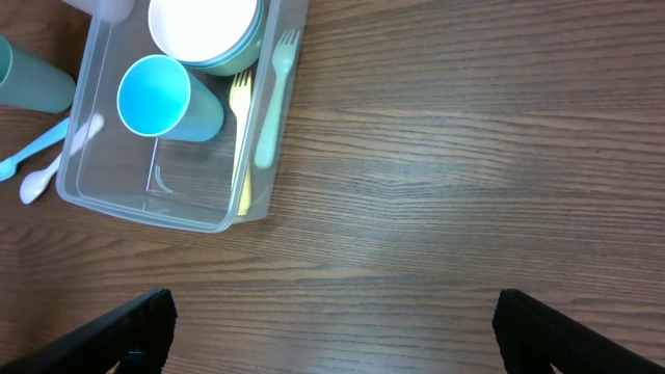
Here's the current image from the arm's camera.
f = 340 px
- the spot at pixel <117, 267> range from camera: 401 millimetres.
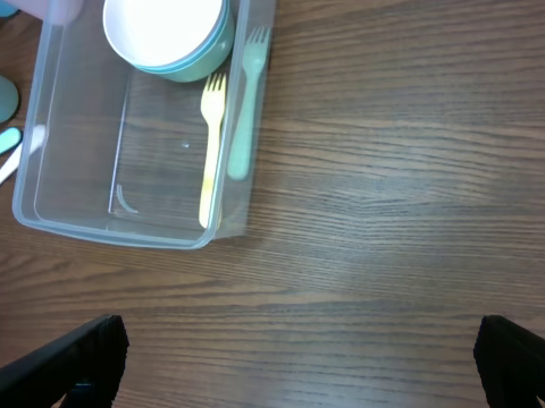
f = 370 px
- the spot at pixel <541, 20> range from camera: 306 millimetres.
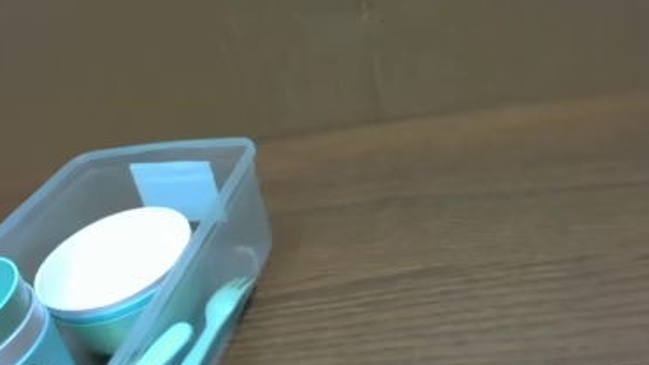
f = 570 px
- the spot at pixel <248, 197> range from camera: 438 millimetres.
